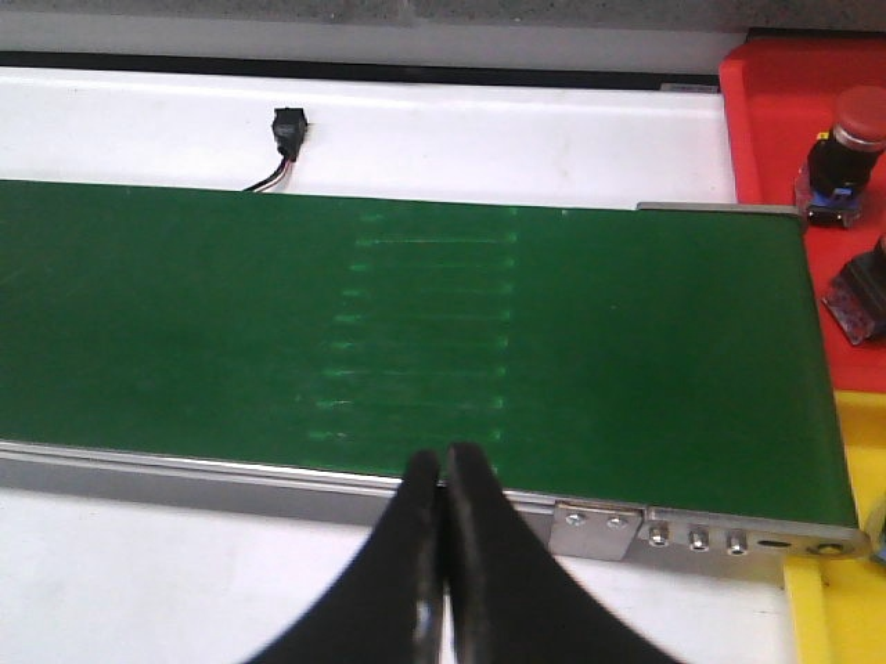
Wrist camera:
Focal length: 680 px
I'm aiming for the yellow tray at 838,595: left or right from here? right
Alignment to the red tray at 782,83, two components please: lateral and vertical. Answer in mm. right 223, up 55
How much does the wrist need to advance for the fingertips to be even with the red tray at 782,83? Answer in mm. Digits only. 387
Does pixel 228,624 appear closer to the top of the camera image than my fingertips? no
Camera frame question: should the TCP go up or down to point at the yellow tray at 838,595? down
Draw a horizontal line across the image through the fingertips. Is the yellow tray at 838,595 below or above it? below
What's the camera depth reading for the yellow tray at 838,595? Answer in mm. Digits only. 300
